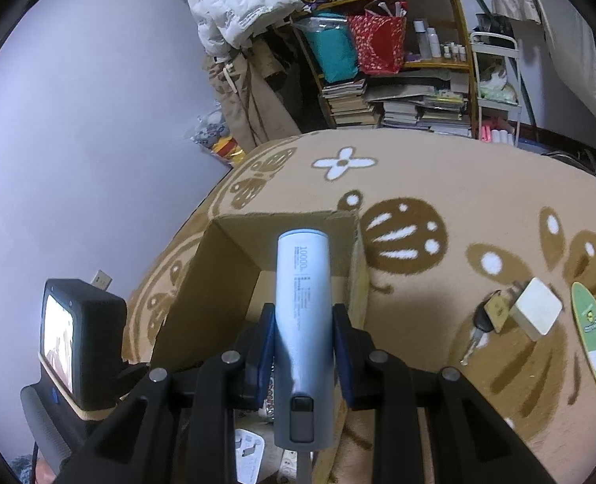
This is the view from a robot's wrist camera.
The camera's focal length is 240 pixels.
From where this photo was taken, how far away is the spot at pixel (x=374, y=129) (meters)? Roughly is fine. 0.44 m
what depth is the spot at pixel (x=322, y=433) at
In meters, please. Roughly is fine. 0.08 m
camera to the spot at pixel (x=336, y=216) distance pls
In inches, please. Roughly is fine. 7 in
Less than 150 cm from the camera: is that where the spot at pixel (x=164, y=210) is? yes
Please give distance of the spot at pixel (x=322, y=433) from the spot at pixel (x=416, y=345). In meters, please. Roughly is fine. 0.15 m
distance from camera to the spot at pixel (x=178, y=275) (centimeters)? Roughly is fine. 40 cm
